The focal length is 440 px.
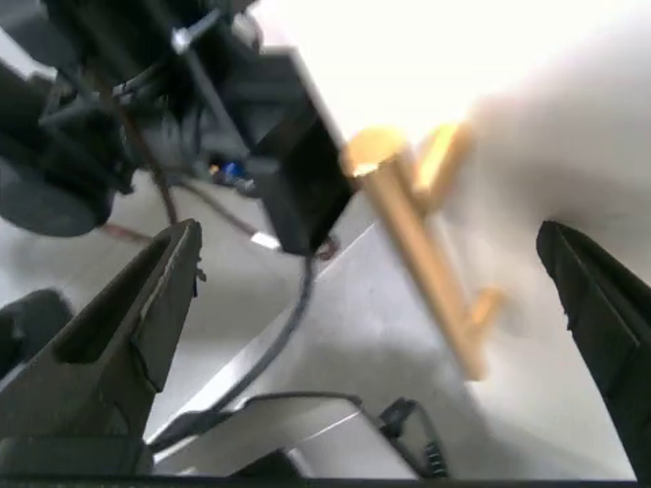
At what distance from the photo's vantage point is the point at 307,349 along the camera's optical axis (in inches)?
34.02

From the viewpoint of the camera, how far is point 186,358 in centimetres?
89.2

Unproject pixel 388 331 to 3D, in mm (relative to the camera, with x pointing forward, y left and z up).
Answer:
(807, -116, -158)

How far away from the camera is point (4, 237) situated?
591 millimetres

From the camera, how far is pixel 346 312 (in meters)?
0.863

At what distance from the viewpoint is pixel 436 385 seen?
28.44 inches

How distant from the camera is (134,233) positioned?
25.32 inches

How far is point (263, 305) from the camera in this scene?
34.03 inches

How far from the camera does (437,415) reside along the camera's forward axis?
70.3 centimetres

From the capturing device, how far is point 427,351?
2.486ft

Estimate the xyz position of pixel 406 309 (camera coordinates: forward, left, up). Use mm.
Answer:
(812, -149, -120)

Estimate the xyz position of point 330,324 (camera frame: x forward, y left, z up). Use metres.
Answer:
(0.865, -0.011, -0.156)
